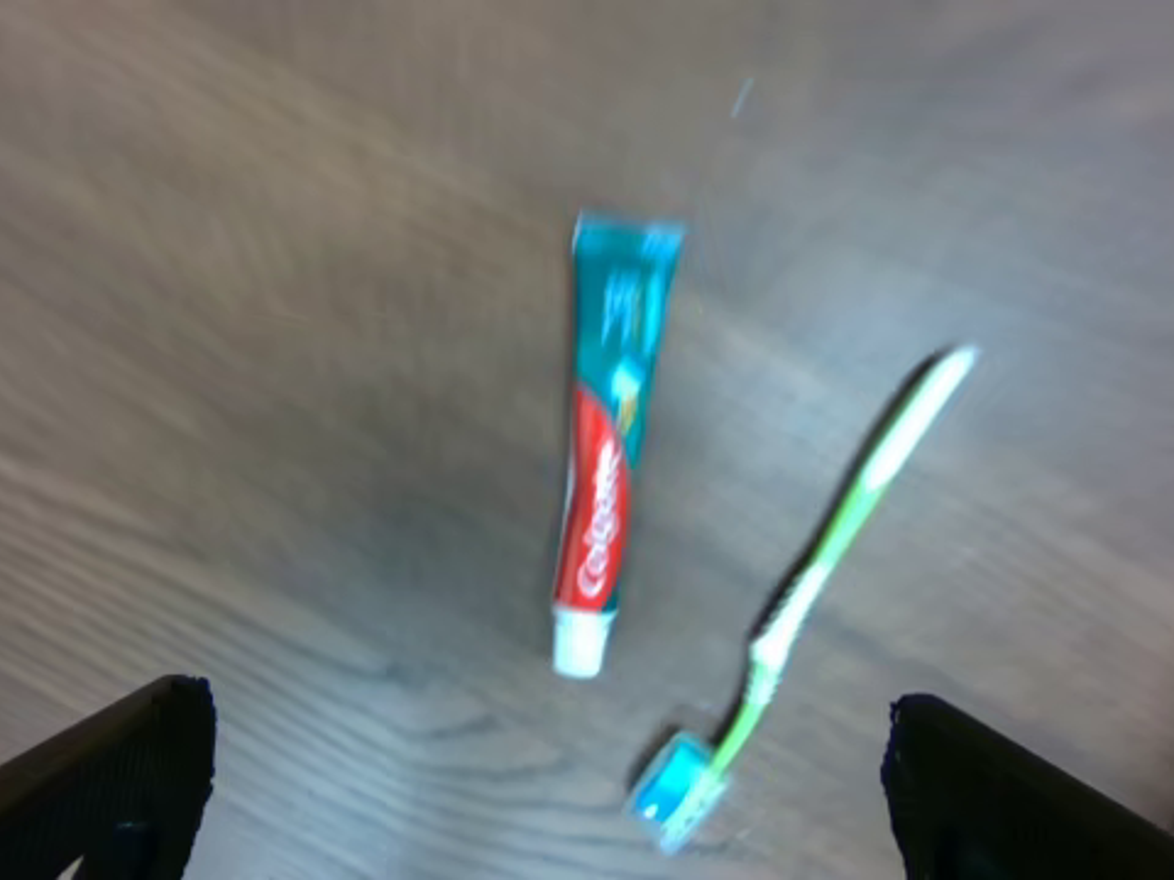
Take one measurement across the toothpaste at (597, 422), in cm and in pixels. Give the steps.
Actual size ≈ 14.6 cm
Edge pixels: (556, 671), (631, 223)
Apparent size = √((631 − 556)² + (671 − 223)²) = 454 px
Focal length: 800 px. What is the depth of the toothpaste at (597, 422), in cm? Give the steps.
Distance = focal length × actual size ÷ apparent size = 800 × 14.6 ÷ 454 = 25.7 cm
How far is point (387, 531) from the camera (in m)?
0.28
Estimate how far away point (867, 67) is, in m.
0.25
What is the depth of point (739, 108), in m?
0.25
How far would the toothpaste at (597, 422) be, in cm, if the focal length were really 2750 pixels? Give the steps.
Distance = focal length × actual size ÷ apparent size = 2750 × 14.6 ÷ 454 = 88.4 cm
